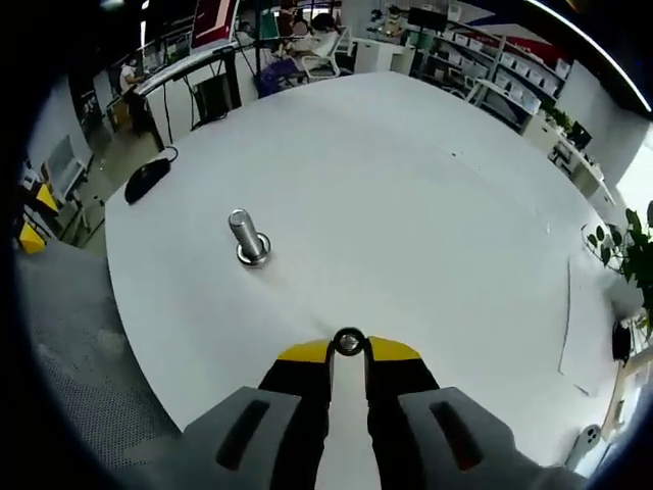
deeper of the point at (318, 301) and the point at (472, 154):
The point at (472, 154).
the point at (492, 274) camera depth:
22.4 centimetres.
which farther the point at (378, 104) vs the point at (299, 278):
The point at (378, 104).
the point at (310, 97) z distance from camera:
46.3 centimetres.
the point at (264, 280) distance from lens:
20.3 centimetres.
